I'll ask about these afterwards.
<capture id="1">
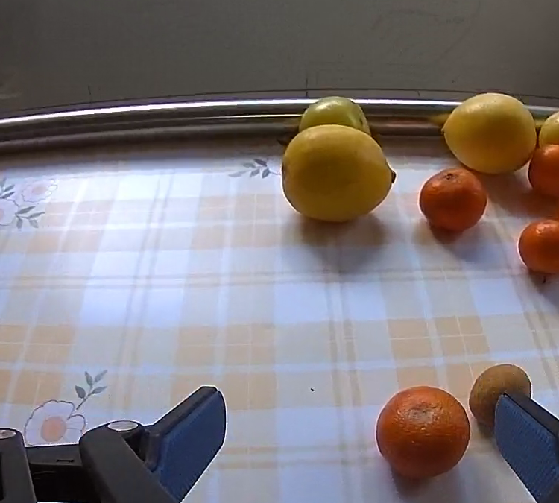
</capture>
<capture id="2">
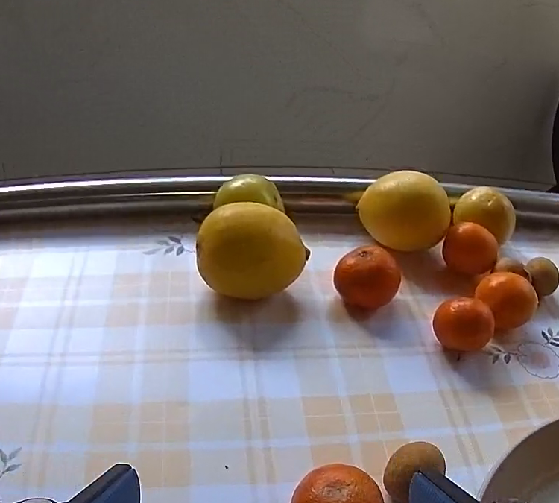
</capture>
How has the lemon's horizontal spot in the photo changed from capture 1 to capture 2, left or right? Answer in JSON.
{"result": "left"}
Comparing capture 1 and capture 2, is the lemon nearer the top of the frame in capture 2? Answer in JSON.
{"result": "no"}
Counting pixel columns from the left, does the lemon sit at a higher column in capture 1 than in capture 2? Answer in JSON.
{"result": "yes"}
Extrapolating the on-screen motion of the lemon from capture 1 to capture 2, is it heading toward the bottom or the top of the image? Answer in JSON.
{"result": "the bottom"}
